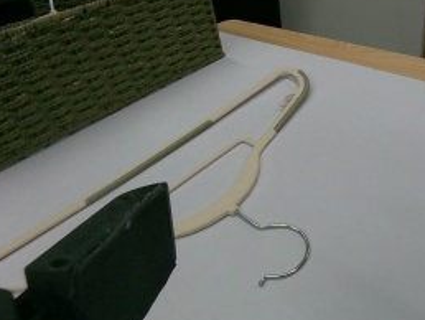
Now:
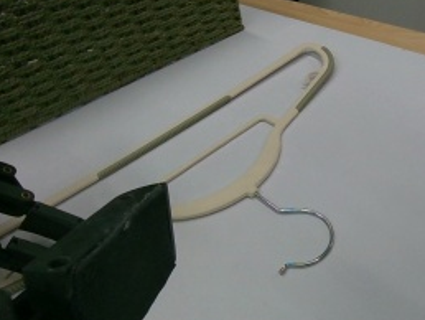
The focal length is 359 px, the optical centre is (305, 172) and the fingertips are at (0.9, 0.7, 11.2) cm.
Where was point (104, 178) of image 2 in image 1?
[91, 204]
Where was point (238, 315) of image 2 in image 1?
out of view
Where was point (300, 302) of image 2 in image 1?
[279, 311]
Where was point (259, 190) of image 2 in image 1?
[239, 208]
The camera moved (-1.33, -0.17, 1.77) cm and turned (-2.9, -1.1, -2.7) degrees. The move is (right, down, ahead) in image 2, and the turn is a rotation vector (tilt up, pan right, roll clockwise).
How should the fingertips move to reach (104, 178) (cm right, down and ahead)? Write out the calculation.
Match in image 1: (91, 204)
Lens distortion: small
Without the rotation = (91, 204) rotated by (2.9, 1.1, 2.7) degrees = (100, 176)
Disparity in x = 100 - 104 = -4 px, too small to triangulate
Depth by eye ≈ 30.7 cm
Right of the camera = (x - centre x) * depth / focal length = (104 - 305) * 30.7 / 359 = -17.2 cm
Down from the camera = (y - centre y) * depth / focal length = (178 - 172) * 30.7 / 359 = 0.5 cm
From the fingertips = (right, down, depth) - fingertips = (-17.2, 0.5, 30.7) - (0.9, 0.7, 11.2) = (-18.1, -0.2, 19.5) cm
Would the fingertips close on that exact spot? no
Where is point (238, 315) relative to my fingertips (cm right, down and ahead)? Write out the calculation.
Match in image 1: out of view, so can't triangulate
Depth by eye ≈ 21.0 cm
Right of the camera = (x - centre x) * depth / focal length = (238 - 305) * 21.0 / 359 = -3.9 cm
Down from the camera = (y - centre y) * depth / focal length = (315 - 172) * 21.0 / 359 = 8.4 cm
From the fingertips = (right, down, depth) - fingertips = (-3.9, 8.4, 21.0) - (0.9, 0.7, 11.2) = (-4.8, 7.7, 9.8) cm
Would the fingertips close on that exact spot? no
